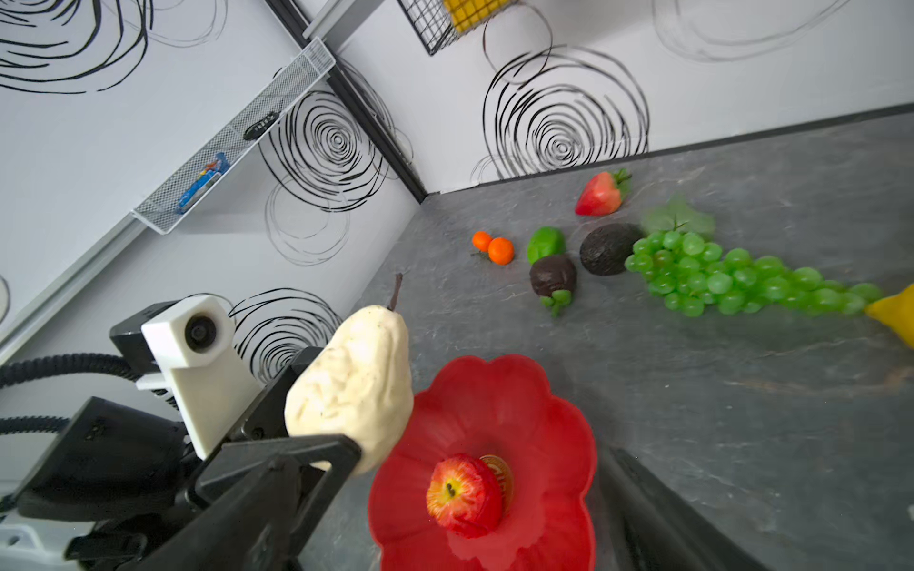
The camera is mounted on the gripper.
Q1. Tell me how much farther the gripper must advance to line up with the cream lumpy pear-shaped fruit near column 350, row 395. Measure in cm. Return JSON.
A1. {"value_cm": 5.5}

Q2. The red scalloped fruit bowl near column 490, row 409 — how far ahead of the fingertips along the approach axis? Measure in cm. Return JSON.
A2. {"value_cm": 22.4}

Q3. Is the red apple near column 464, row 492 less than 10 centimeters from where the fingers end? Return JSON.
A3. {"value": false}

